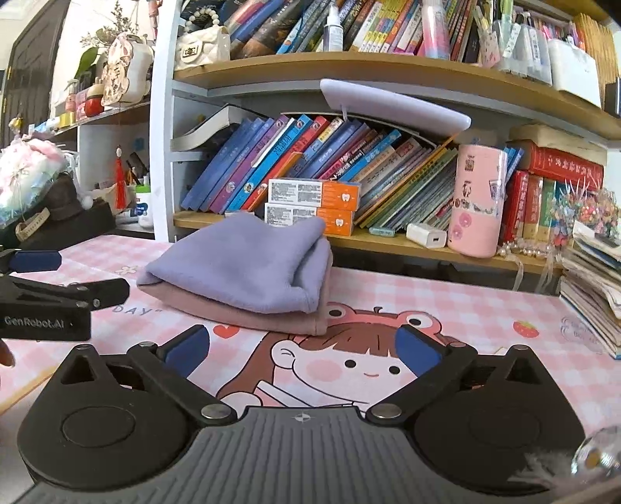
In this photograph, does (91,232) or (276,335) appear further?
(91,232)

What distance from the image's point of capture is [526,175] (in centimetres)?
37.2

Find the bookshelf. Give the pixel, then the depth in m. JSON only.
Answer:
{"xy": [388, 73], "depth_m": 0.383}

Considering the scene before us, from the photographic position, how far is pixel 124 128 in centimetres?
75.7

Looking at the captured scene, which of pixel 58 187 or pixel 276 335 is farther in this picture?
pixel 58 187

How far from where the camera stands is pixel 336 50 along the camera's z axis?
380 millimetres

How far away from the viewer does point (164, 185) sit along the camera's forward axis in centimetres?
48.0

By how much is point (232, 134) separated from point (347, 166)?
0.764ft

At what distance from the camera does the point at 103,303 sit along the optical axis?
151 mm

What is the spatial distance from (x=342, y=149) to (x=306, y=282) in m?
0.286

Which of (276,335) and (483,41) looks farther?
(483,41)

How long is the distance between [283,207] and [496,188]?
0.331 m

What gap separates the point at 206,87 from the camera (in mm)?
515

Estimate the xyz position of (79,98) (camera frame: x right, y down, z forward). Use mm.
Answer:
(-654, -474, 567)

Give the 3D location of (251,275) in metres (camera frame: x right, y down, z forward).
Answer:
(-0.047, 0.016, 0.275)

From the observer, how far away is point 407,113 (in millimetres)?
346

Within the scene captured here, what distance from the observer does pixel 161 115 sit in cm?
43.7

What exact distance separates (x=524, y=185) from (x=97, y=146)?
3.475 feet
